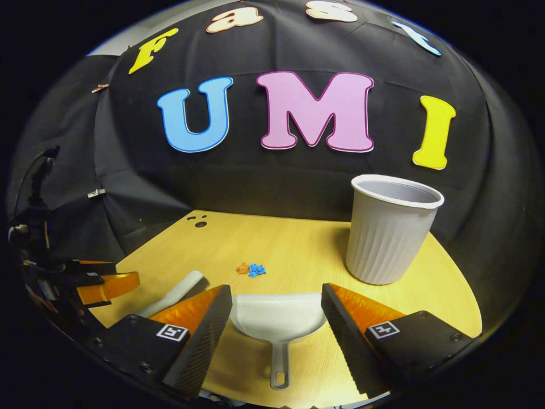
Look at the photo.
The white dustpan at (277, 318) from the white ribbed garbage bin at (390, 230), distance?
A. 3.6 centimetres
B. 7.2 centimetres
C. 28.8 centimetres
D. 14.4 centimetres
C
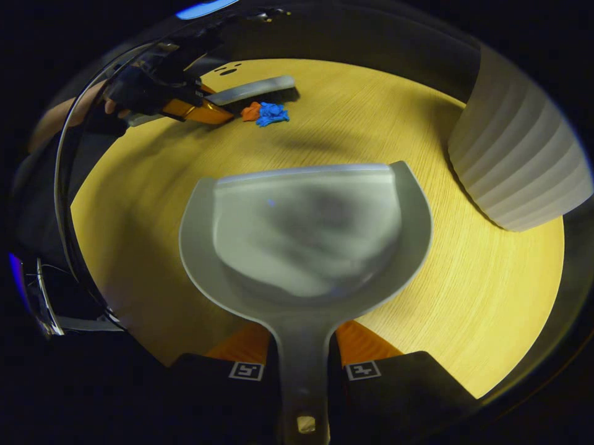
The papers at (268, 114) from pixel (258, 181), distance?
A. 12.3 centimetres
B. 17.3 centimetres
A
